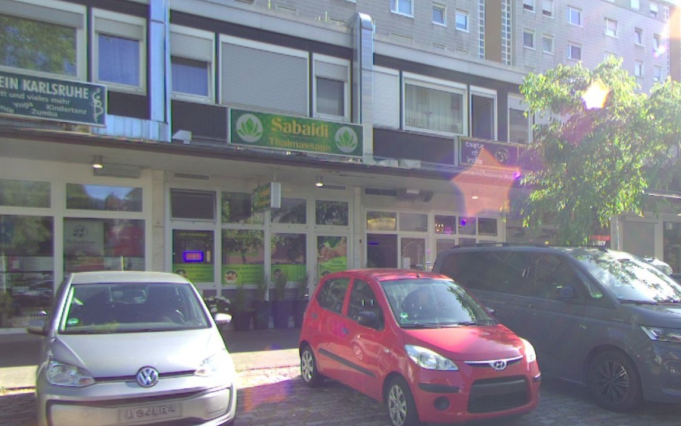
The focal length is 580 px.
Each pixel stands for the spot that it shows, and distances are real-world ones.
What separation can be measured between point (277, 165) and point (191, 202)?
3139 millimetres

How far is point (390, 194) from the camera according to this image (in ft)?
50.7

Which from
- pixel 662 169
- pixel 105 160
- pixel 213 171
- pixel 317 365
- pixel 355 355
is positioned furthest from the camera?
pixel 213 171

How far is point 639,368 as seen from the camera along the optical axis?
19.4 ft

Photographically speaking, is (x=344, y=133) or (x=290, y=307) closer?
(x=344, y=133)

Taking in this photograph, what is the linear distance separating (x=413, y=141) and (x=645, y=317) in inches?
413

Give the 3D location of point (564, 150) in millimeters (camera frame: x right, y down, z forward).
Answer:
(3855, -1036, 9801)

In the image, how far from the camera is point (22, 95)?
10.4 m

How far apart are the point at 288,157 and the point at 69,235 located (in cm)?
472

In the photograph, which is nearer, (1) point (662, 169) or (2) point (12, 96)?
(1) point (662, 169)

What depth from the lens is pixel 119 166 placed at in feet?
40.8

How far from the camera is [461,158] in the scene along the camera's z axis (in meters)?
14.0

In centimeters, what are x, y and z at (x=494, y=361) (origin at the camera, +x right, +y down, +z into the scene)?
(145, 135, 532)

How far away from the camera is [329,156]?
1477cm

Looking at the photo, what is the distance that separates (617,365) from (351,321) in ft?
10.00

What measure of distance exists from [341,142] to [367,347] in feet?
23.8

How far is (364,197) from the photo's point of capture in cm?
1516

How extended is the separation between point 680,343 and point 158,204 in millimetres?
10537

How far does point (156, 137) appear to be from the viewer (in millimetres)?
11054

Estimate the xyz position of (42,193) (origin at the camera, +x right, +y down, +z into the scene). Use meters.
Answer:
(-5.73, -0.32, 12.12)

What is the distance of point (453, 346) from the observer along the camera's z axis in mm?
5414

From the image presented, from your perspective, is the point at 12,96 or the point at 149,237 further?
the point at 149,237

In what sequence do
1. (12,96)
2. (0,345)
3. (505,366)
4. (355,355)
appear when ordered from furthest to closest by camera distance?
(0,345) → (12,96) → (355,355) → (505,366)
